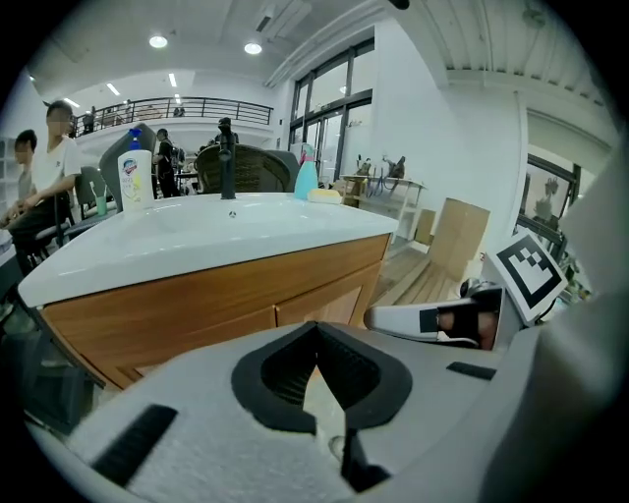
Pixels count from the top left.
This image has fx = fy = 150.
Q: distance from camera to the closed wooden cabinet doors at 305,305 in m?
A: Depth: 0.23 meters.
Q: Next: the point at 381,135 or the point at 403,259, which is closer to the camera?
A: I'd say the point at 403,259.
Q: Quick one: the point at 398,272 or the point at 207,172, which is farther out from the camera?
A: It's the point at 398,272.
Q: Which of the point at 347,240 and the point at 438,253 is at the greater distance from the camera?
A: The more distant is the point at 438,253.
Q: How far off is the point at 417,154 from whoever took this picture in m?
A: About 1.70 meters.
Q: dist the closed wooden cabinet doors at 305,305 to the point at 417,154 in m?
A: Best guess: 2.57 meters.
